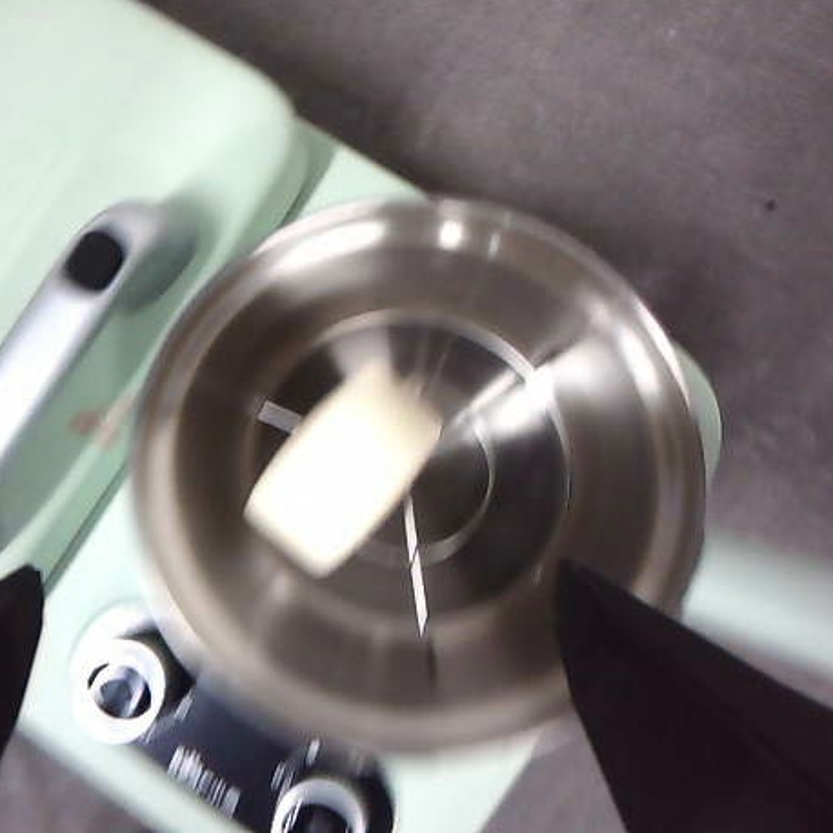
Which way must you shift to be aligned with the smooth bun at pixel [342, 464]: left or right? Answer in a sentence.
The smooth bun at pixel [342, 464] is positioned to the gripper's right.

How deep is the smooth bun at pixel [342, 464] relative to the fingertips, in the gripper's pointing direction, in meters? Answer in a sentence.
The forward distance from the fingertips along the gripper's axis to the smooth bun at pixel [342, 464] is 0.104 m.

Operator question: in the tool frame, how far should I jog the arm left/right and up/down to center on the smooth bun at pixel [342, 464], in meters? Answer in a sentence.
The in-plane displacement from the gripper axis to the smooth bun at pixel [342, 464] amounts to 0.012 m right and 0.030 m down.

